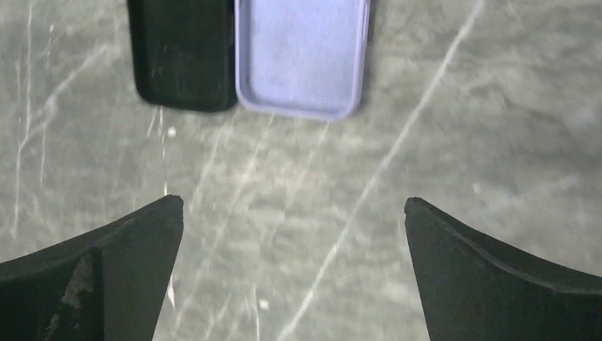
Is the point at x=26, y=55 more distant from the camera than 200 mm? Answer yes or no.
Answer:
Yes
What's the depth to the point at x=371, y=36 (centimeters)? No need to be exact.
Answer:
Approximately 20 cm
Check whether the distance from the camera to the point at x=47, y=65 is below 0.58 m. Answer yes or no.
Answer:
Yes
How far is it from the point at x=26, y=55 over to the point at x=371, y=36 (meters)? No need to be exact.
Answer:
Approximately 0.28 m
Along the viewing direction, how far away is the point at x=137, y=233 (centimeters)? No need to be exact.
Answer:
Approximately 11 cm
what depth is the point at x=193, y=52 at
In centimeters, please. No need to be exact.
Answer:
Approximately 24 cm
